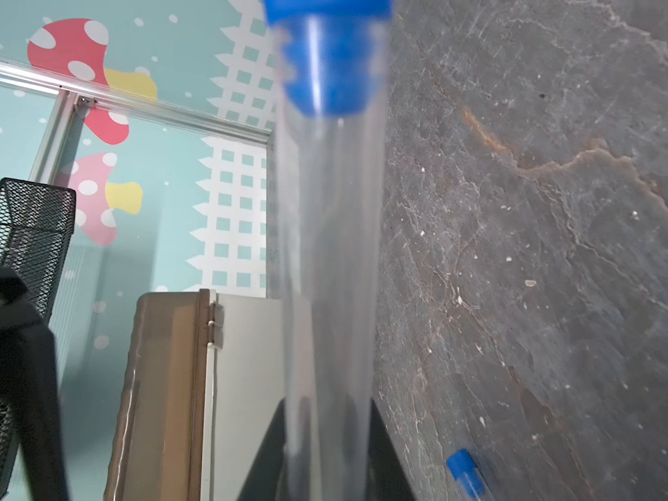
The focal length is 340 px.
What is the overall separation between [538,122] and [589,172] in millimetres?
45

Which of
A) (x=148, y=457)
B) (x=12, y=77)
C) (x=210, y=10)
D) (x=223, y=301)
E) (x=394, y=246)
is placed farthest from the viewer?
(x=12, y=77)

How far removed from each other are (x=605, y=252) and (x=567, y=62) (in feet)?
0.341

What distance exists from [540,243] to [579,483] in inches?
4.41

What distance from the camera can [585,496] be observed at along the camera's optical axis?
0.572 feet

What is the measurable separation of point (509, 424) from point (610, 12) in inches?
8.68

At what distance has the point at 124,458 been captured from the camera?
34.5 centimetres

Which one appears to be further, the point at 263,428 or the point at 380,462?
the point at 263,428

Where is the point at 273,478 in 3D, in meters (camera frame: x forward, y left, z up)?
(0.071, 0.012, -0.042)

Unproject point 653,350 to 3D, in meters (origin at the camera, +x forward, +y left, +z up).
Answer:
(0.154, -0.137, -0.040)

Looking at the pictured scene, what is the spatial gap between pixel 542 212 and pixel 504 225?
24 mm

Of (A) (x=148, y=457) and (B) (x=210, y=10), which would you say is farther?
(B) (x=210, y=10)

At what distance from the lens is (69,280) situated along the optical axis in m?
0.604

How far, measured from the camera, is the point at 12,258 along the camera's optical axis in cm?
46.3

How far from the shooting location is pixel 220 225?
0.771 m

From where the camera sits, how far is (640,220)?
16.0 centimetres

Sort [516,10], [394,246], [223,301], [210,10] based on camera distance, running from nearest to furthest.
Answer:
1. [516,10]
2. [394,246]
3. [223,301]
4. [210,10]

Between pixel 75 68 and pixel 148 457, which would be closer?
pixel 148 457

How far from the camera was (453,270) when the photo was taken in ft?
0.850

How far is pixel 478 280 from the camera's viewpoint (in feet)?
0.779

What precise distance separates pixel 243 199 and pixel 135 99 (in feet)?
1.073

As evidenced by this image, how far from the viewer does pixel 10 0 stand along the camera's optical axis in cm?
55.7

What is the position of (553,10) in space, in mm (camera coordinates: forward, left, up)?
(202, -134, 138)
